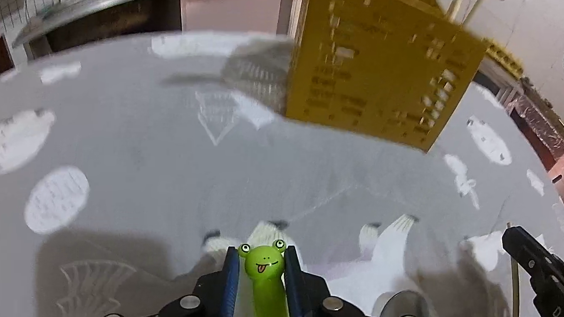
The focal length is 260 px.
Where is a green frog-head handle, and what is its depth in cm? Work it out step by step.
Position in the image: (263, 261)
Edges: (245, 263), (283, 258)
Size in pixels = sqrt((283 - 245)^2 + (263 - 258)^2) = 38 px
Physical size ≈ 1.7 cm
Distance from the camera = focal length * physical size / size in pixels = 260 * 1.7 / 38 = 11.6 cm
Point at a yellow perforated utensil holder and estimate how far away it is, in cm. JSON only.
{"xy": [379, 65], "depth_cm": 16.0}
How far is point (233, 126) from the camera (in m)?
0.200
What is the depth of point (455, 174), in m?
0.203
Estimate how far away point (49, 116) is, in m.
0.192
